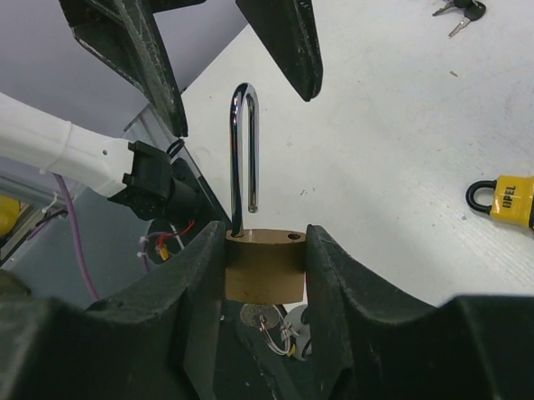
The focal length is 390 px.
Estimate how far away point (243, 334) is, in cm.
48.7
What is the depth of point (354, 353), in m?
0.065
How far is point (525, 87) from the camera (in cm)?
42.9
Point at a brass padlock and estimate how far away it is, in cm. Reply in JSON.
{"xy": [263, 250], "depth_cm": 13.9}
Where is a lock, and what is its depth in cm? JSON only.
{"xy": [516, 208], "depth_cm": 36.4}
